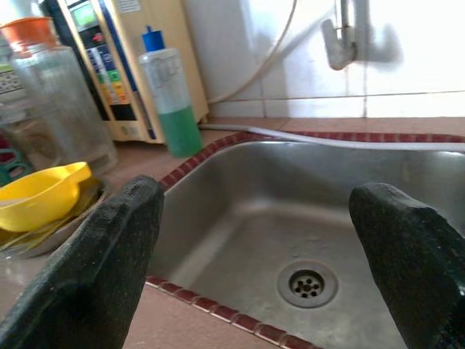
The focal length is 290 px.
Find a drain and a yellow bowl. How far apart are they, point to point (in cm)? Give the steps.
Drain: pixel (307, 283), depth ≈ 42.6 cm
Yellow bowl: pixel (49, 190), depth ≈ 34.9 cm
Offset in the image plane ≈ 36.0 cm
Depth offset = 42.6 − 34.9 = 7.7 cm
Straight-line distance = √(offset in the image plane² + depth offset²) = √(36.0² + 7.7²) = 36.8 cm
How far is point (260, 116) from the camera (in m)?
0.595
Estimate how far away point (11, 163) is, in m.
0.482
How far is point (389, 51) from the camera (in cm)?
42.6
